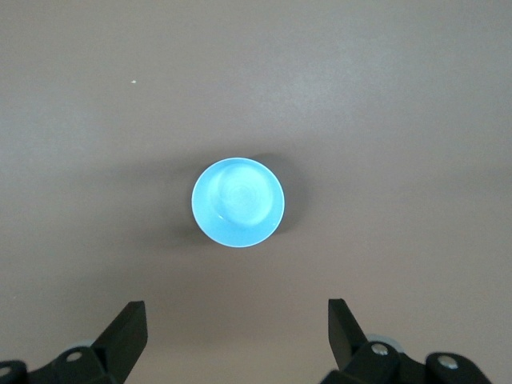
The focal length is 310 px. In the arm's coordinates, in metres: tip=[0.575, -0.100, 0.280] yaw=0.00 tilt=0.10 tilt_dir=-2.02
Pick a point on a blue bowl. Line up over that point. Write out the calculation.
Blue bowl: pixel (238, 202)
Spot straight below the gripper: (257, 193)
Error right in the image: about -0.028 m
Error up in the image: about -0.013 m
Image right, in the arm's axes = (cos(yaw), sin(yaw)) = (cos(0.00), sin(0.00)) = (1.000, 0.000)
Image up, in the arm's axes = (-sin(yaw), cos(yaw)) = (0.000, 1.000)
Move = error right * image right + error up * image up = -0.028 * (1.000, 0.000) + (-0.013) * (0.000, 1.000) = (-0.028, -0.013) m
Target = tip + move = (0.575, -0.100) + (-0.028, -0.013) = (0.547, -0.113) m
Length of the move = sqrt((-0.028)^2 + (-0.013)^2) = 0.031 m
Lined up to begin with (within 0.02 m)? 0.031 >= 0.02, so no
